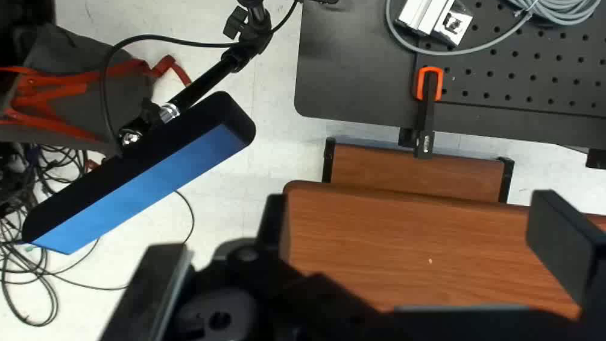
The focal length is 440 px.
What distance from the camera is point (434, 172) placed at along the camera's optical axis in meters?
1.09

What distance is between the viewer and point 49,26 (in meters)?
1.13

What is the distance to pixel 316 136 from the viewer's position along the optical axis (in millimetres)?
1293

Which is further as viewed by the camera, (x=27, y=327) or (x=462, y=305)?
(x=27, y=327)

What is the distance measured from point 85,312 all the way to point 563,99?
1.41 m

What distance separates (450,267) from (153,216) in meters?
0.99

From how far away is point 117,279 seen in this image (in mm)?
1369

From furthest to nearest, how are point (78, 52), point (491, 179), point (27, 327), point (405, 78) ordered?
point (27, 327) > point (78, 52) > point (491, 179) > point (405, 78)

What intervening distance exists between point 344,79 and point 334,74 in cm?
1.4

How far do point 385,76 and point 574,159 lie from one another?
3.146ft

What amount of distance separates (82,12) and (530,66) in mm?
1231

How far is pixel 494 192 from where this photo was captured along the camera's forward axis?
107.9 centimetres

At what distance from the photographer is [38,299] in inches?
55.98

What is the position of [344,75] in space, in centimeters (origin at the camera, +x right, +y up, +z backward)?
(5.3, 12.0, -55.2)

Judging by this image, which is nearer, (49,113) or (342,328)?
(342,328)

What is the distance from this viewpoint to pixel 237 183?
1339 mm

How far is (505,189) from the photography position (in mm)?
1109

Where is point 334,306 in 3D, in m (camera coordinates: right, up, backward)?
(0.006, -0.027, -0.087)

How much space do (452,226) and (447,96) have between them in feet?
0.54

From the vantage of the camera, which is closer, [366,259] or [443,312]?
[443,312]

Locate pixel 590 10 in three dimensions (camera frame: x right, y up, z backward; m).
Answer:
(0.336, 0.187, -0.490)

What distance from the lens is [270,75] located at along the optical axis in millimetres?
1270

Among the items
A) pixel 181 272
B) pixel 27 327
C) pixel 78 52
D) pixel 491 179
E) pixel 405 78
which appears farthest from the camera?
pixel 27 327
